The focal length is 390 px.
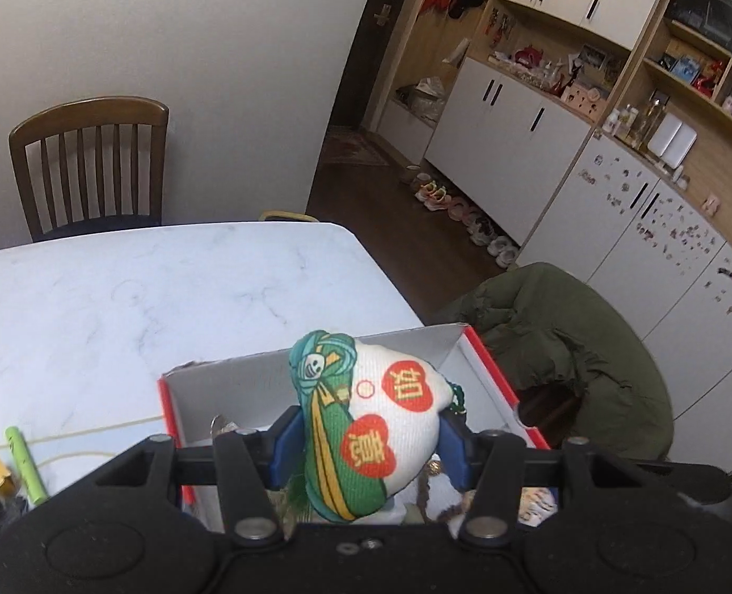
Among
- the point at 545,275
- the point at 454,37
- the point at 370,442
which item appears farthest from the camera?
the point at 454,37

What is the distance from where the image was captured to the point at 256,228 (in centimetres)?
56.2

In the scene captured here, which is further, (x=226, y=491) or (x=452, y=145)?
(x=452, y=145)

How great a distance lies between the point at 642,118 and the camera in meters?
1.491

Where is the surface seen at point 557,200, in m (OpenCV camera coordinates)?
(0.970, -0.506, 1.794)

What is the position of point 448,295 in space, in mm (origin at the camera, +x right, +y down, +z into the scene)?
(397, -8, 1865)

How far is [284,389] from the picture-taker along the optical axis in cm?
32.1

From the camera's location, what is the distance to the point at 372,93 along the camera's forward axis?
2.854m

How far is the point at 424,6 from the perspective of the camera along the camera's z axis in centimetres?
225.6

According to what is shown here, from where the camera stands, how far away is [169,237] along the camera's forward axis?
1.626ft

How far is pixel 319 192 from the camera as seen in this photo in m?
2.198

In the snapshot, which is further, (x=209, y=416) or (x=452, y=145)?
(x=452, y=145)

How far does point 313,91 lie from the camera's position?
3.705 ft

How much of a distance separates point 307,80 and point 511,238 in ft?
4.946

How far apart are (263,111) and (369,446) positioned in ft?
3.972

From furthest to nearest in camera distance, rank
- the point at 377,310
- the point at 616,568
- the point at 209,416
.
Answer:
1. the point at 377,310
2. the point at 209,416
3. the point at 616,568

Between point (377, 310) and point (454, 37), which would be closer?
point (377, 310)

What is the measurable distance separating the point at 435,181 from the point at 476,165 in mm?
371

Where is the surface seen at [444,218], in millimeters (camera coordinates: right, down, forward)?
(489, -498, 2406)

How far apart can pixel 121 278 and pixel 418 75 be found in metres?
2.820

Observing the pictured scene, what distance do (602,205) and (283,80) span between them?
147.5 centimetres

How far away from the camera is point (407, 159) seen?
2745 mm

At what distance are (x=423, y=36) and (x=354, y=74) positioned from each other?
1.990 feet
